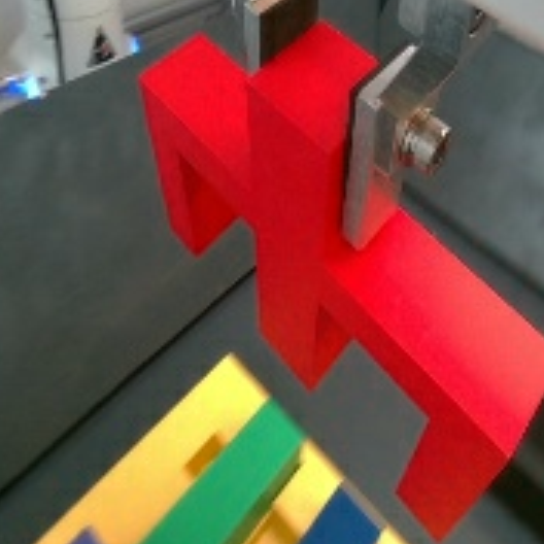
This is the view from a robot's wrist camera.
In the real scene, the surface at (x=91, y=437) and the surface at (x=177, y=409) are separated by 98mm, point to point.
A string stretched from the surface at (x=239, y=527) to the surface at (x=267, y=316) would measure 175mm.
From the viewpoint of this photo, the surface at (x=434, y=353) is 129mm away.
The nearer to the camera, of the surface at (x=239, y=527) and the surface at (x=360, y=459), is the surface at (x=239, y=527).
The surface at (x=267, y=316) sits 191mm from the camera.
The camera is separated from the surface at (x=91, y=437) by 435mm.
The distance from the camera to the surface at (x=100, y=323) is 450mm.
